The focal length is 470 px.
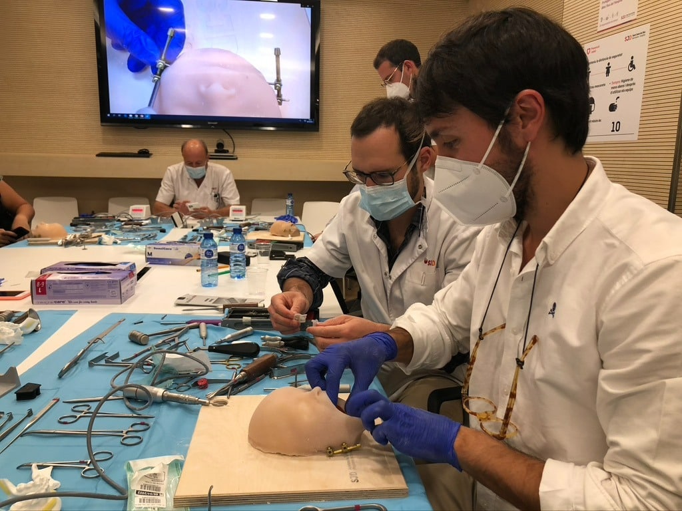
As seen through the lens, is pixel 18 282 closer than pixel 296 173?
Yes

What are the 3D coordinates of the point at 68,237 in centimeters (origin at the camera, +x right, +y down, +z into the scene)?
(-163, -11, 285)

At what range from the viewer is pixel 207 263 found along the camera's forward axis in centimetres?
204

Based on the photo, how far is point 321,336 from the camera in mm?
1338

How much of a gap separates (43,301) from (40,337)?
1.08ft

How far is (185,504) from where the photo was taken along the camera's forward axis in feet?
2.57

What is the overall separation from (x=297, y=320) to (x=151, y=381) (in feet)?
1.48

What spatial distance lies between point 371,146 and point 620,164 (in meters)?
1.71

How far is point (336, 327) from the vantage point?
1.33 m

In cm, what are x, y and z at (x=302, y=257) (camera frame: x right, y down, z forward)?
(-16, 1, 194)

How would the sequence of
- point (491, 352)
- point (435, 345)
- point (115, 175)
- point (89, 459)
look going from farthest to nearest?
point (115, 175)
point (435, 345)
point (491, 352)
point (89, 459)

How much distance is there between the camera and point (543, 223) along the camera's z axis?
1005 mm

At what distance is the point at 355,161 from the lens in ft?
5.40

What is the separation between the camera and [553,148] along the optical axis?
3.04ft

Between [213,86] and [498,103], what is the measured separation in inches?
175

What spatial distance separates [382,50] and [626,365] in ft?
10.4

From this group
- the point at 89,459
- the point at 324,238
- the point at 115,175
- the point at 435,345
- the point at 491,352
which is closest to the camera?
the point at 89,459

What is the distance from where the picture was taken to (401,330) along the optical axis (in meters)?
1.29

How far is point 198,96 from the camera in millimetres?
4785

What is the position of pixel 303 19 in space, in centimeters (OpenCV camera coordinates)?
(-38, -239, 480)

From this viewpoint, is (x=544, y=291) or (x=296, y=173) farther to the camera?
(x=296, y=173)

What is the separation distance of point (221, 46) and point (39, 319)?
392cm

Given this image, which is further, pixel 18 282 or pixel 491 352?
pixel 18 282
